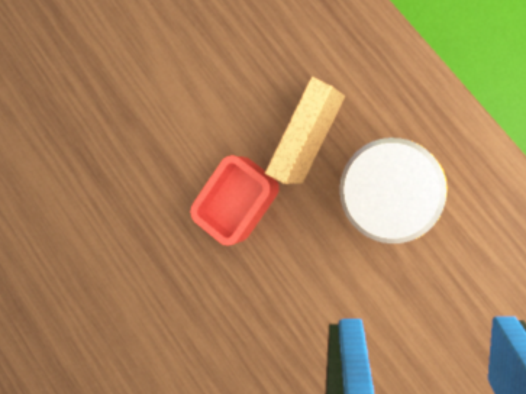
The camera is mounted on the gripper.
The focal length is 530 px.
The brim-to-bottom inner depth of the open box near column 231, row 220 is 2.1 centimeters.
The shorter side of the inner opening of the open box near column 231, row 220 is 4.2 centimeters.
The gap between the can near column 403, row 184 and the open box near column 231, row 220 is 8.0 centimeters.
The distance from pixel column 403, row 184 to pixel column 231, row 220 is 20.4 centimeters.
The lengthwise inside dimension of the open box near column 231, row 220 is 6.1 centimeters.
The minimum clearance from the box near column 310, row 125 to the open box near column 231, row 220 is 1.1 centimeters.
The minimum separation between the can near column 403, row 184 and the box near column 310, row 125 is 4.8 centimeters.
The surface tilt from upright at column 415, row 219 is 90 deg.
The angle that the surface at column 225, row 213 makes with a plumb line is 90 deg.
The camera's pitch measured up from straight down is 20 deg.
